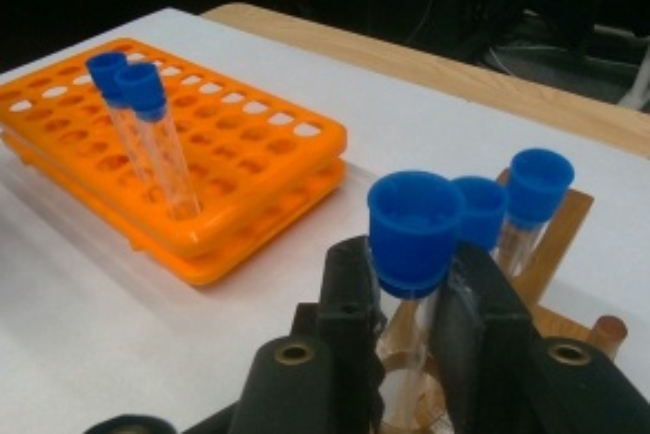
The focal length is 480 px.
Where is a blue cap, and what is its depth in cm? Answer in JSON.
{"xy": [417, 201], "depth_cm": 7.6}
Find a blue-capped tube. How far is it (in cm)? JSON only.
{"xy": [139, 79], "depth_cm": 18.8}
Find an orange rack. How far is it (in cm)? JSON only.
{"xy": [263, 148], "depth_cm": 27.3}
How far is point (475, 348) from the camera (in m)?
0.08
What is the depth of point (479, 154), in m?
0.34
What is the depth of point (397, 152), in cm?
34.7
